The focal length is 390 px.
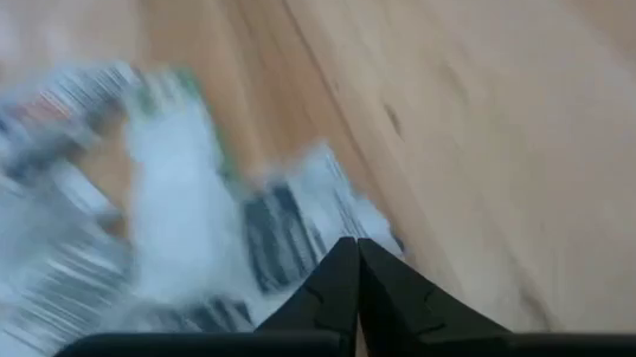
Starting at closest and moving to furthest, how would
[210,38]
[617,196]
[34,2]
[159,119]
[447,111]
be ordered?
[617,196]
[447,111]
[159,119]
[210,38]
[34,2]

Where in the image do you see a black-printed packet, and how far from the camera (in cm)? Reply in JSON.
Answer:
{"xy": [301, 228], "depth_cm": 12.3}

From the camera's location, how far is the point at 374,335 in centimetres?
8.3

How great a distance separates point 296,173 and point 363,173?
2.3cm

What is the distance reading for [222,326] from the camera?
112 millimetres

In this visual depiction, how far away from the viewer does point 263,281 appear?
0.382 feet

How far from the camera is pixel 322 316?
0.063m

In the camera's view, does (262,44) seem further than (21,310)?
Yes

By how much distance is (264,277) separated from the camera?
117mm

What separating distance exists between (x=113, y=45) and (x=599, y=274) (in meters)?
0.230

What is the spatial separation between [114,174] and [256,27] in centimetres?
9.2

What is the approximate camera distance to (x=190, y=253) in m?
0.127

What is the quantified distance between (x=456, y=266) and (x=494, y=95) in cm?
6.4

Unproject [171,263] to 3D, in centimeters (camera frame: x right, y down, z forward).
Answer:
(-4.8, 2.8, 12.6)

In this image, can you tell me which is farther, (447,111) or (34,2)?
(34,2)

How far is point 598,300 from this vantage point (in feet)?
0.325

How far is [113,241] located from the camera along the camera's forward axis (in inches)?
5.30

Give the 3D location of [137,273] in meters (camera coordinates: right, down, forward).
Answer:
(-0.059, 0.031, 0.126)
